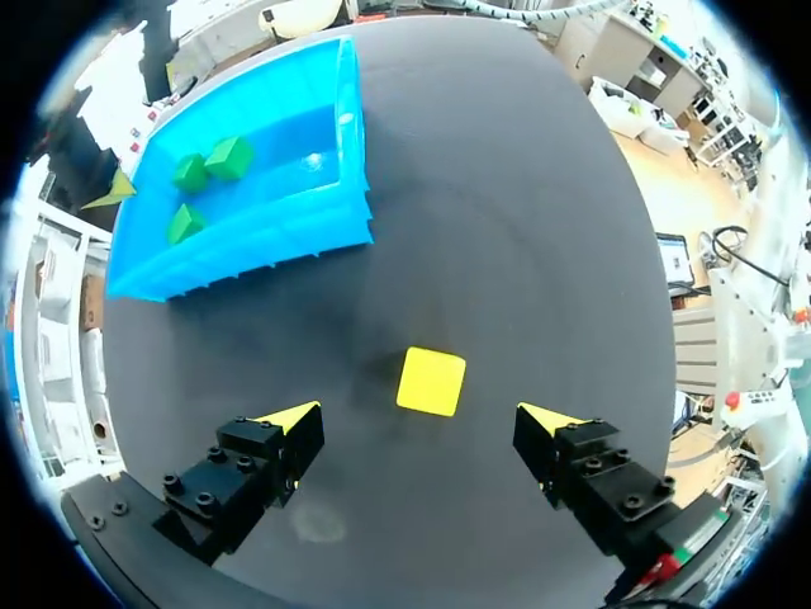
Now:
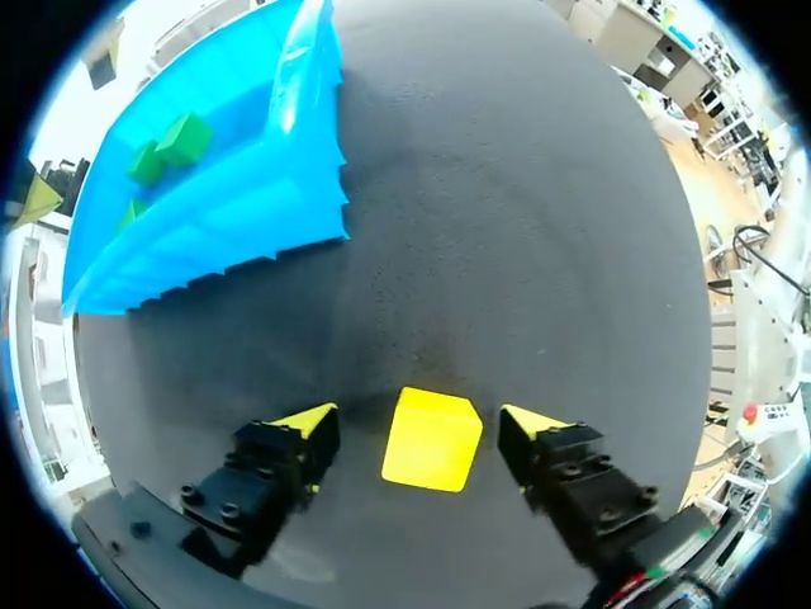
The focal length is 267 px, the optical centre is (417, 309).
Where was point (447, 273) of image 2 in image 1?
[445, 270]
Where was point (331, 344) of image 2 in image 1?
[359, 322]
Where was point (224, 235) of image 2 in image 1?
[287, 236]
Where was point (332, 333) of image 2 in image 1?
[360, 313]
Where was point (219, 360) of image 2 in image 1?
[262, 339]
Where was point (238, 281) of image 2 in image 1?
[282, 275]
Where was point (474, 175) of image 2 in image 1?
[465, 198]
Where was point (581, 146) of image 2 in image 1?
[552, 169]
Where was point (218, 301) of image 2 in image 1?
[263, 291]
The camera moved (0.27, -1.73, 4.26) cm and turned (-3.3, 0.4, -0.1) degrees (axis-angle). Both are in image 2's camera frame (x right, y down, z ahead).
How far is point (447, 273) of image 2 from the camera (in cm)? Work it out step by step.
Same point in image 1: (445, 270)
Lens distortion: small
Without the rotation = (445, 270) rotated by (3.3, -0.4, 0.1) degrees = (443, 254)
Parallax in y = 254 - 273 = -19 px
Pixels from centre = 254 - 309 = -55 px
Depth = (focal length · move down - pixels from centre · move ahead) / parallax = (267 · (-1.73) - (-55) · 4.26) / (-19) = (-461.91 - (-234.3)) / (-19) = -227.61 / (-19) = 12.0 cm
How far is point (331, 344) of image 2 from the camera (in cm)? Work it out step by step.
Same point in image 1: (359, 322)
Lens distortion: small
Without the rotation = (359, 322) rotated by (3.3, -0.4, 0.1) degrees = (357, 307)
Parallax in y = 307 - 344 = -37 px
Pixels from centre = 307 - 309 = -2 px
Depth = (focal length · move down - pixels from centre · move ahead) / parallax = (267 · (-1.73) - (-2) · 4.26) / (-37) = (-461.91 - (-8.52)) / (-37) = -453.39 / (-37) = 12.3 cm
